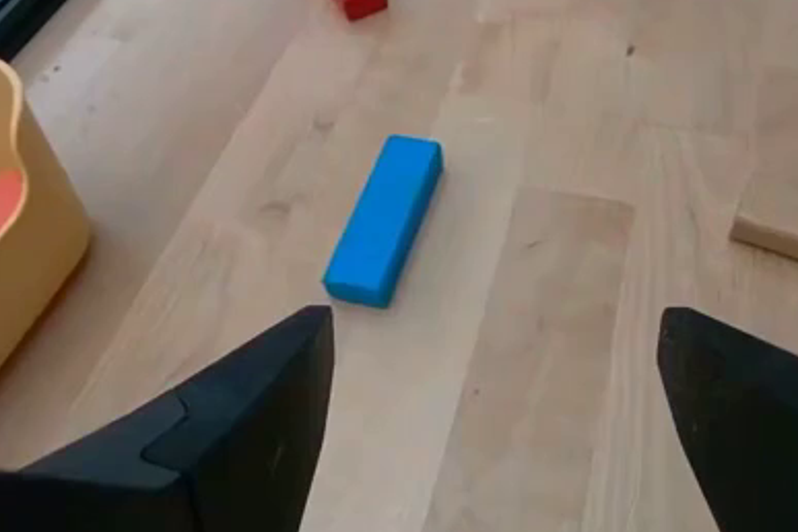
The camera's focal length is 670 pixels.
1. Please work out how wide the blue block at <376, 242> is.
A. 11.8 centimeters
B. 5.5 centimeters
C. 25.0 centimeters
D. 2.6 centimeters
D
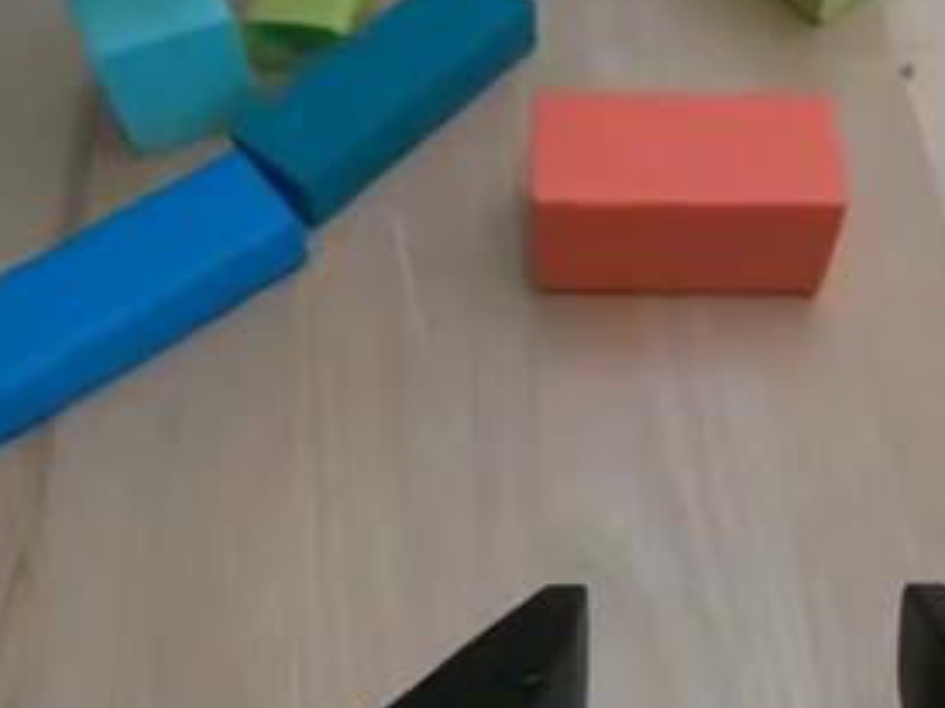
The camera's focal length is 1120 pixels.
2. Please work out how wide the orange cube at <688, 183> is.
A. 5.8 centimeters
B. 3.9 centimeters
B
